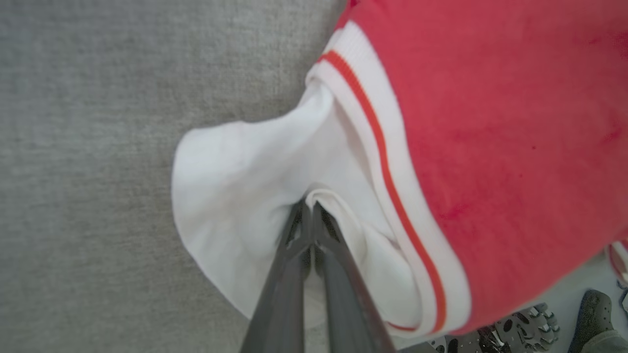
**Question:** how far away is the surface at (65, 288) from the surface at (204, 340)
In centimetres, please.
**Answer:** The segment joining the surface at (204, 340) and the surface at (65, 288) has a length of 5 centimetres.

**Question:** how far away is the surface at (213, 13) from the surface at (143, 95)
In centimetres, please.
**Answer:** The segment joining the surface at (143, 95) and the surface at (213, 13) has a length of 3 centimetres.

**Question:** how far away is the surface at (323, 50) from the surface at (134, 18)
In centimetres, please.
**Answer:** The segment joining the surface at (134, 18) and the surface at (323, 50) has a length of 6 centimetres.

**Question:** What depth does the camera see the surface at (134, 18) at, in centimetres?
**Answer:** Relative to the camera, the surface at (134, 18) sits at a depth of 7 centimetres.

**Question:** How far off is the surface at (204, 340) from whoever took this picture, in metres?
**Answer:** The range from the camera to the surface at (204, 340) is 0.10 metres.

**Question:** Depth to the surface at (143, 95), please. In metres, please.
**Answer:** The distance from the camera to the surface at (143, 95) is 0.07 metres.

